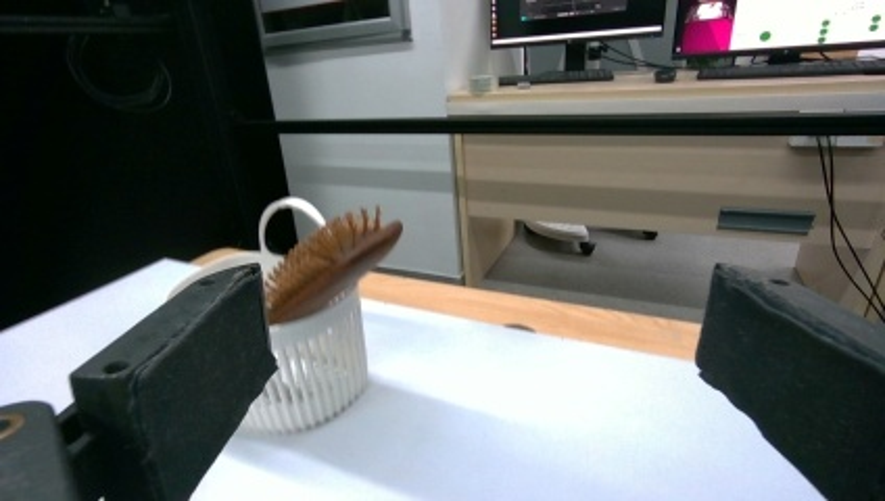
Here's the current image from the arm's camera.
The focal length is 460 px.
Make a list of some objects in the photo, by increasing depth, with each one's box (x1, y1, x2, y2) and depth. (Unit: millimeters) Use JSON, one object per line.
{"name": "brown wooden hairbrush", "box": [265, 209, 403, 324], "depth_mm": 280}
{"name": "white plastic basket", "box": [171, 198, 367, 434], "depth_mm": 336}
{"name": "wooden desk", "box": [0, 259, 820, 501], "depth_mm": 362}
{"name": "black keyboard", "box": [697, 58, 885, 79], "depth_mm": 1180}
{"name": "wooden desk", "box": [449, 73, 885, 313], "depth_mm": 1369}
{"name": "black keyboard", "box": [499, 69, 614, 86], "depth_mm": 1508}
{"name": "office chair", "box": [524, 221, 657, 257], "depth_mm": 1991}

